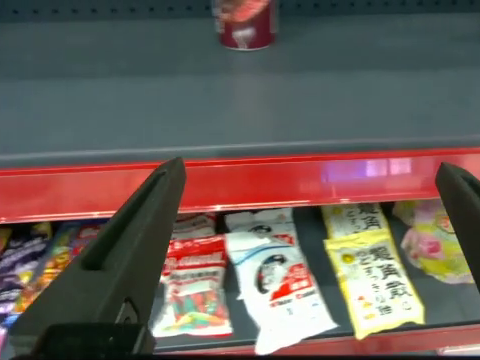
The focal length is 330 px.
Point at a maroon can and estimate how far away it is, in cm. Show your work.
Pixel: (245, 16)
Opposite edges: (216, 25), (276, 25)
Apparent span = 276 - 216 = 60 px
True span ≈ 6.4 cm
Depth = focal length × true span / apparent span = 330 × 6.4 / 60 = 35.2 cm
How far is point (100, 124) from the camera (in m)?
0.26
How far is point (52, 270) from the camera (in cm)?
55.3
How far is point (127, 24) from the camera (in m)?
0.41
